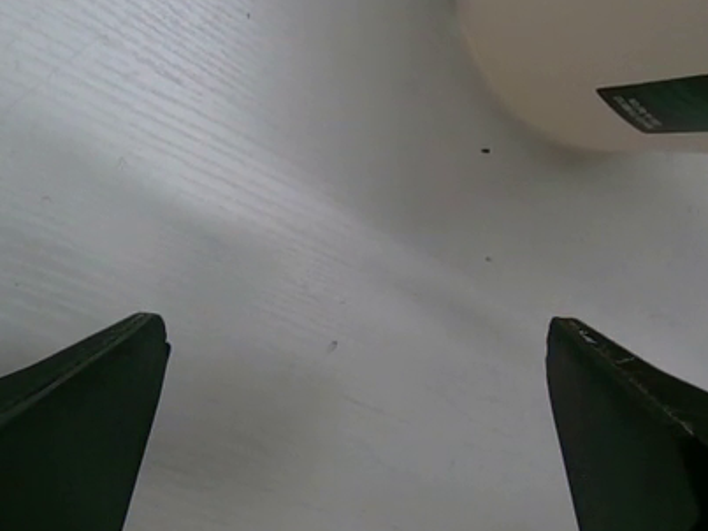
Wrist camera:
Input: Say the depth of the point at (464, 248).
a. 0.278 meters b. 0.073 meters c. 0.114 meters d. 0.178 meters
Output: a
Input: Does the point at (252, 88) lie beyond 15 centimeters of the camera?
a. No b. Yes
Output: b
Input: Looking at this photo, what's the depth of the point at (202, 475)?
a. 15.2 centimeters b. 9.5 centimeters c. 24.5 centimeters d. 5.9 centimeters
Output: c
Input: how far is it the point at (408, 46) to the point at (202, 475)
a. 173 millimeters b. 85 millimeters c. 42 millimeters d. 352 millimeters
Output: a
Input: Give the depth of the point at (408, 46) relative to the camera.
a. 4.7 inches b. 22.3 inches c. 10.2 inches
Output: c
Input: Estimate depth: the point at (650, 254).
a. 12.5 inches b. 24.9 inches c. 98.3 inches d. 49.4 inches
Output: a
